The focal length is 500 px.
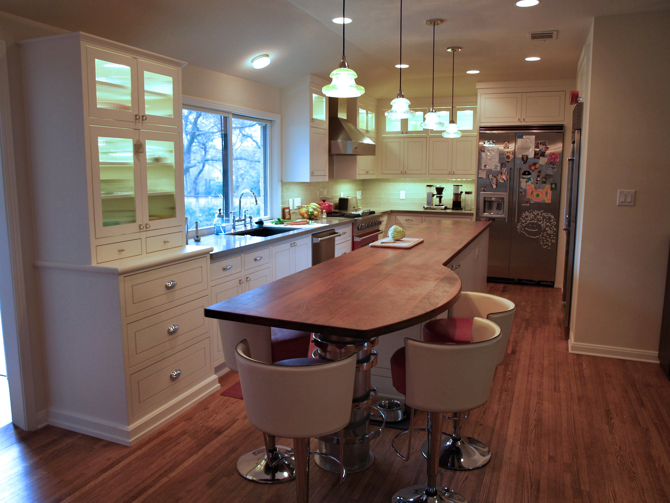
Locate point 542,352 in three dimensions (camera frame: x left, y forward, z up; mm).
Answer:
(-1716, 4109, -831)

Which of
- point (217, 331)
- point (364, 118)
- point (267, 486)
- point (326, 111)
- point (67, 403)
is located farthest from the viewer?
point (364, 118)

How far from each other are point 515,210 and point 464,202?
104 cm

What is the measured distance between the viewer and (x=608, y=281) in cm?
398

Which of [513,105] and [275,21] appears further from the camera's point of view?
[513,105]

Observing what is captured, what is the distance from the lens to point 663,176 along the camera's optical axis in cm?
373

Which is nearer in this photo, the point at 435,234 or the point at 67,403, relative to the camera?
the point at 67,403

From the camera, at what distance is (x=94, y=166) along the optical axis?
8.36ft

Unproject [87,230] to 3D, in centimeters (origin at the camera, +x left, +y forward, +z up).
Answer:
(127, 255, 11)

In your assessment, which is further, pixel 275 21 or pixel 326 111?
pixel 326 111

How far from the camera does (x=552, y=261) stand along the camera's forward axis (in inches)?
248

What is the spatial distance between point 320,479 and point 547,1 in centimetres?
348

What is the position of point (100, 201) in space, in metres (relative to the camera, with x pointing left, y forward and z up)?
(1.22, 2.59, 0.26)

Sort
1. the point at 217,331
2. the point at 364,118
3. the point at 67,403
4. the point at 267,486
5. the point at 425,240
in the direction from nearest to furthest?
the point at 267,486 < the point at 67,403 < the point at 217,331 < the point at 425,240 < the point at 364,118

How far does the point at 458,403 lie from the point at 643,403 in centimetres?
198

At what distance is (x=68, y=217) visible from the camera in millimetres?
2604

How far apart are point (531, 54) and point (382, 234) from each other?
9.85ft

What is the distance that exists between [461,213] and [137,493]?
5.58 m

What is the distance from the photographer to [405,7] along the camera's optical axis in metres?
3.75

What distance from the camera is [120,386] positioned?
266cm

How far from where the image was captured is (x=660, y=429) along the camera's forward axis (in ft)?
9.33

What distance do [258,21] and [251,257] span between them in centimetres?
182

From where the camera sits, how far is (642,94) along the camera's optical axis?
12.2 feet
